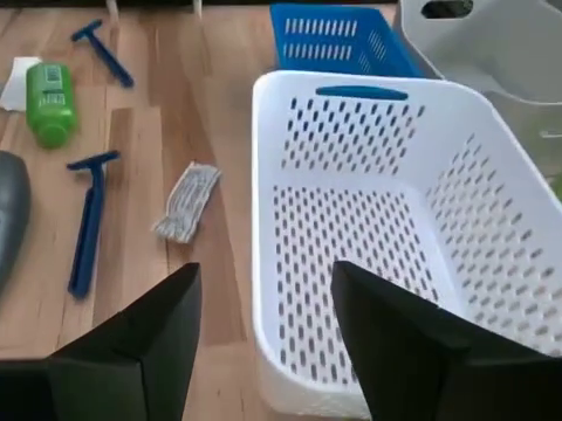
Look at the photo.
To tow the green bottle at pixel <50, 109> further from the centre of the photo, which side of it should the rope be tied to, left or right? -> left
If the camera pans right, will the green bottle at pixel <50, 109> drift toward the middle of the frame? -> no
